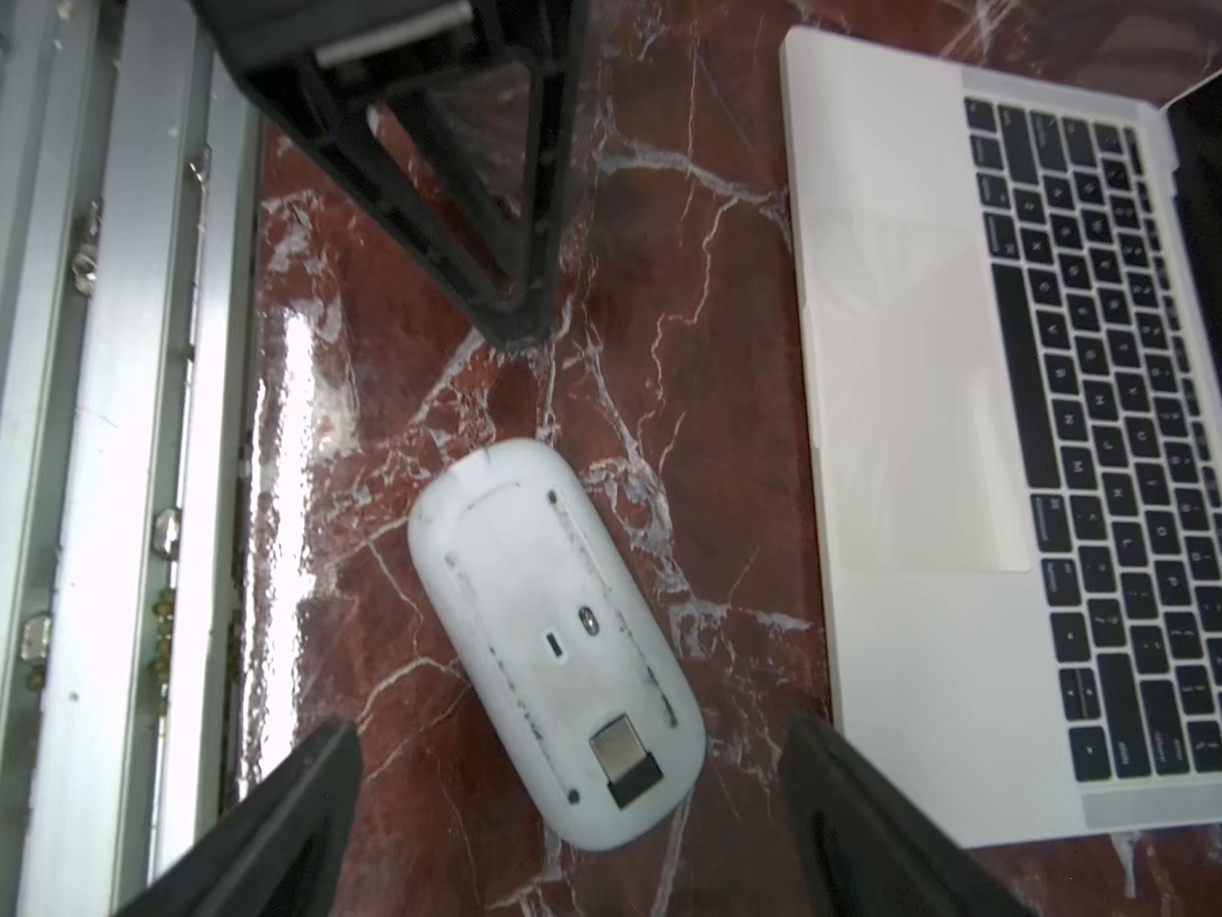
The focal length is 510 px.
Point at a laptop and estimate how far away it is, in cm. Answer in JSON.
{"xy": [881, 399], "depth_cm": 20.0}
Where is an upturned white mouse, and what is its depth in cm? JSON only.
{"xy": [525, 573], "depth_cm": 14.5}
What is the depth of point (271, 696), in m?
0.151
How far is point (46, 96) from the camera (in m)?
0.167
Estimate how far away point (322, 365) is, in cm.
17.2
